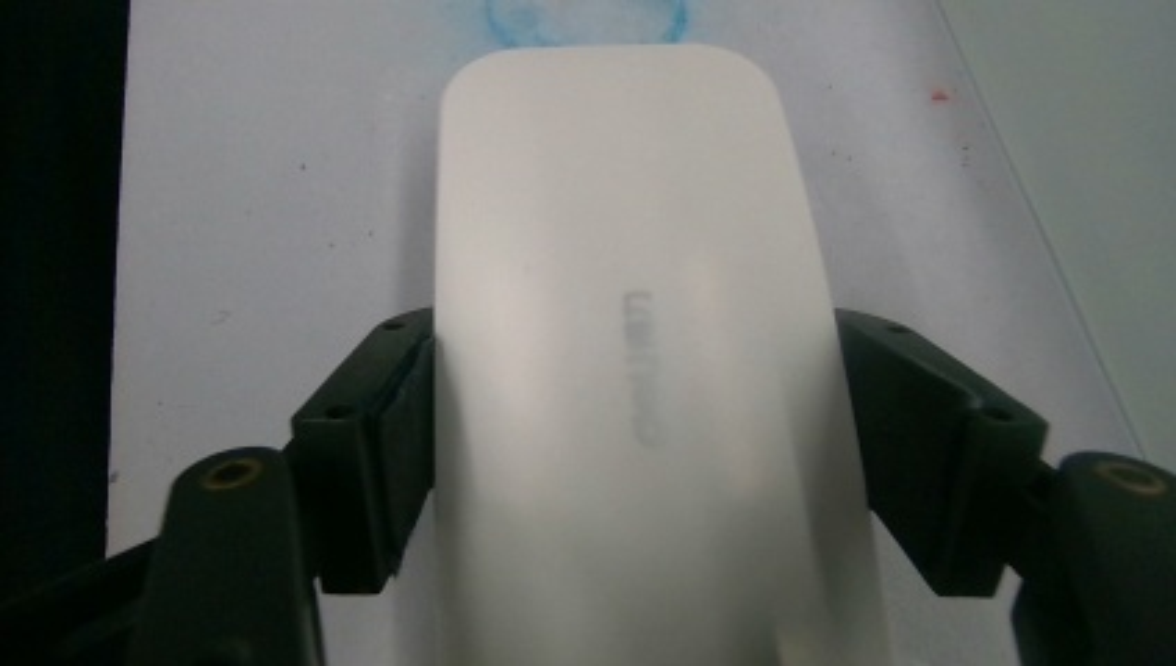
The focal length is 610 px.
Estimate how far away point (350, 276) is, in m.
0.12
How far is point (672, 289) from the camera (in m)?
0.09
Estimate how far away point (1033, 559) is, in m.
0.07
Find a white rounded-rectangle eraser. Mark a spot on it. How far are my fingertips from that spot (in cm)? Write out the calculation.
Where the fingertips would meet: at (634, 367), depth ≈ 11.2 cm
White rounded-rectangle eraser: at (655, 542), depth ≈ 8.0 cm
Ahead = object depth − fingertip depth = 8.0 − 11.2 = -3.2 cm
Right of the fingertips ≈ 0.0 cm
Down from the fingertips ≈ 2.1 cm
Distance = √(ahead² + right² + down²) = √((-3.2)² + 0.0² + 2.1²) = 3.8 cm
